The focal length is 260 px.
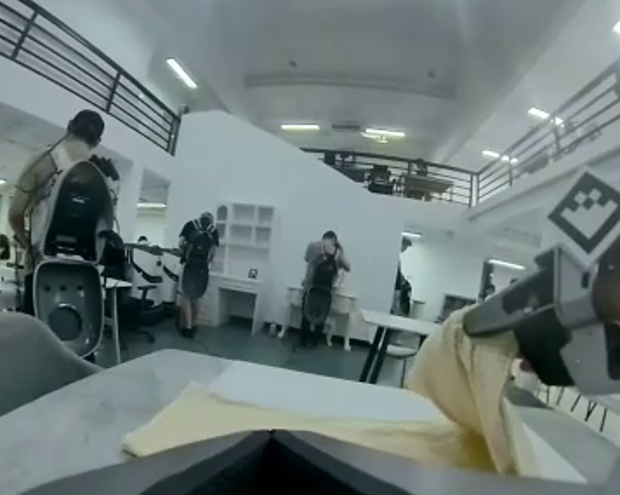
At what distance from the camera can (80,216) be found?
96.4 centimetres

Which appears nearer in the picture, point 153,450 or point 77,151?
point 153,450

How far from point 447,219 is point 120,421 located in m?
6.139

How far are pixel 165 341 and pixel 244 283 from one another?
1408 mm

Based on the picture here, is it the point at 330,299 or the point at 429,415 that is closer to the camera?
the point at 429,415

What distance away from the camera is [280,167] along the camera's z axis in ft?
13.746

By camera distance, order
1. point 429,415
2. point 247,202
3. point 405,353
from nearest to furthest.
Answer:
point 429,415, point 405,353, point 247,202

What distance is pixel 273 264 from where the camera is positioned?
158.13 inches

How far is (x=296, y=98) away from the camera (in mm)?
7359

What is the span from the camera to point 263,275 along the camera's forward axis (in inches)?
156.48

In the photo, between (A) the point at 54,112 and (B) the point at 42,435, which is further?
(A) the point at 54,112

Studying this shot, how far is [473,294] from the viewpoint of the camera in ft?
19.967

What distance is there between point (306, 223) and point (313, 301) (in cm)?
134.5

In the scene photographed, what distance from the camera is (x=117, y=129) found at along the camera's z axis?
3.124m

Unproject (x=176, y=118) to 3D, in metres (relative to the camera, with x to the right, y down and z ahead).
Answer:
(-2.449, -2.573, 4.528)

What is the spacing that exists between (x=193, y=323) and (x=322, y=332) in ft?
6.094

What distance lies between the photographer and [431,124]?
7.273 meters

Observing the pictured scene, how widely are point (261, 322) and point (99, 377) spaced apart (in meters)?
3.510

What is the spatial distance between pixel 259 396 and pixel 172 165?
16.390 ft

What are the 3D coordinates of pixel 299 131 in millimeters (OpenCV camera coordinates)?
(-269, -3829, 8538)

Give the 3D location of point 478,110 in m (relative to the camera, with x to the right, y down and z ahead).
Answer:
(3.962, -3.292, 5.622)

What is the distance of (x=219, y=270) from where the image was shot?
3972mm

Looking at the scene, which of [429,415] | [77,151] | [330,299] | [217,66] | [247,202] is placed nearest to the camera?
[429,415]
